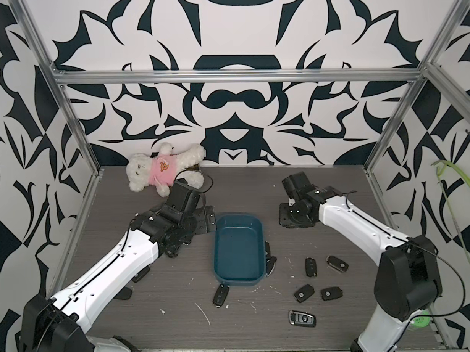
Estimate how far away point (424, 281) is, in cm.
50.2
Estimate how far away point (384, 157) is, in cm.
118.6
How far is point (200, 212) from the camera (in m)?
0.718
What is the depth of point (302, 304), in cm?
86.8
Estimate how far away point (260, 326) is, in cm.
83.1
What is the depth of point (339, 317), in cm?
84.8
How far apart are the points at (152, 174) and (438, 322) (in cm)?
106.5
